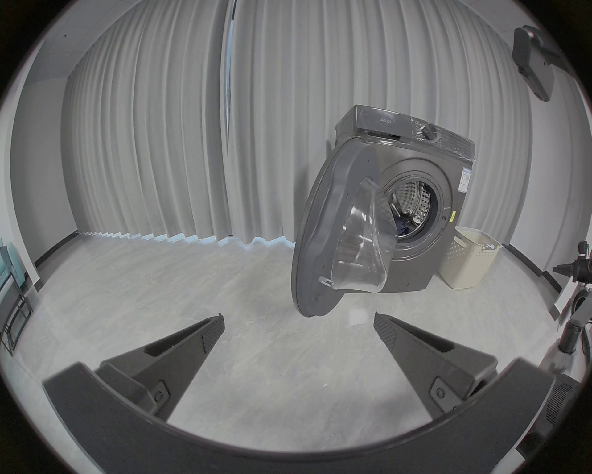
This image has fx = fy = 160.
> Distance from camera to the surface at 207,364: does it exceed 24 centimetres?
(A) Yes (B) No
A
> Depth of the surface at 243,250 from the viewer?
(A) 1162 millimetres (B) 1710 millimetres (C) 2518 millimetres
A
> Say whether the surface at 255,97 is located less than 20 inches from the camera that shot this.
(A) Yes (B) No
B
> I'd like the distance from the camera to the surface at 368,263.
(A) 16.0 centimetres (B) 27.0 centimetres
B
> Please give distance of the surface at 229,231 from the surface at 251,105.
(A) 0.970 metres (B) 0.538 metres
A
